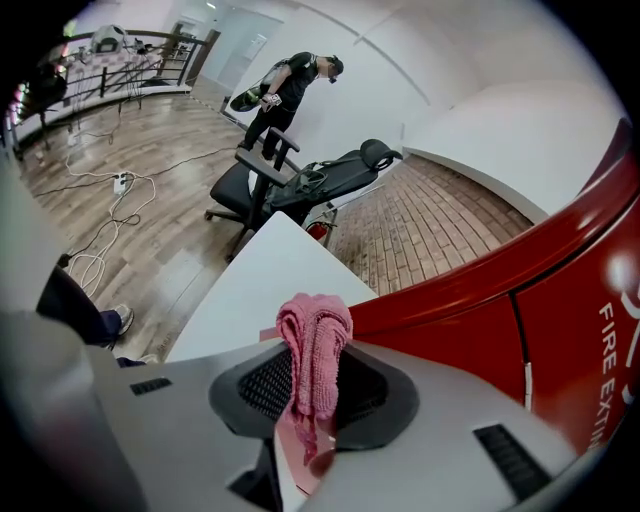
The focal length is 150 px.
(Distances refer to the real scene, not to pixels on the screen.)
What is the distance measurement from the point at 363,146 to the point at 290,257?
0.891m

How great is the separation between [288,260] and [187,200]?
122.0 cm

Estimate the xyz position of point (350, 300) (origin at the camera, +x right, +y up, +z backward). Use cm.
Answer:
(10.7, -12.1, -46.3)

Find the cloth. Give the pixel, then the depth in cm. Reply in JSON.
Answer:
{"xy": [313, 344], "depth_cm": 8.1}

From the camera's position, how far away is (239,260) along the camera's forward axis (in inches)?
11.51

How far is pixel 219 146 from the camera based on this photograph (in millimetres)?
1399

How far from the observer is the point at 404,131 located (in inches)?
59.43

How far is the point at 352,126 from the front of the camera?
5.410ft

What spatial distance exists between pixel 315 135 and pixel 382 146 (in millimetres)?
1733

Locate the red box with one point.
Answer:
(560, 330)

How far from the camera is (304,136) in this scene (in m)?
1.873

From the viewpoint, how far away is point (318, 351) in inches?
3.11

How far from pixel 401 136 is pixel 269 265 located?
98.21 inches

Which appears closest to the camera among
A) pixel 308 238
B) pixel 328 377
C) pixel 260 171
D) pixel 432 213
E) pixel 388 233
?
pixel 328 377

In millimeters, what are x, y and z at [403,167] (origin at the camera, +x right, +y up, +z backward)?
(1068, 1167, -1527)

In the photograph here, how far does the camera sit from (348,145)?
1.844 metres

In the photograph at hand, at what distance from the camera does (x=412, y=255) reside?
72.0cm

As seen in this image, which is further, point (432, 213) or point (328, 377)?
point (432, 213)

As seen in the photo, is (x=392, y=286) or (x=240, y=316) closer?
(x=240, y=316)
